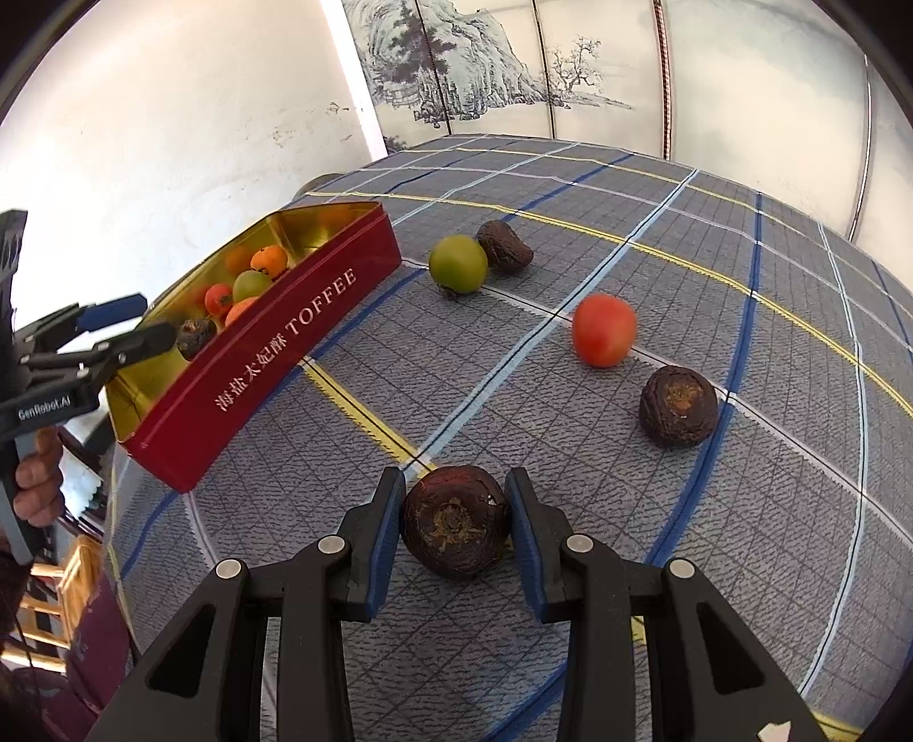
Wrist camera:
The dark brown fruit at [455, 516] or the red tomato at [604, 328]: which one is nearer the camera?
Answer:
The dark brown fruit
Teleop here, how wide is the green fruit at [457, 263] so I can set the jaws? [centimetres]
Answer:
About 3.5cm
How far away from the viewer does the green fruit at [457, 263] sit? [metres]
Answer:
About 0.193m
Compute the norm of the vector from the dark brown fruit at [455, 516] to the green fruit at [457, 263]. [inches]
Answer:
About 5.7in
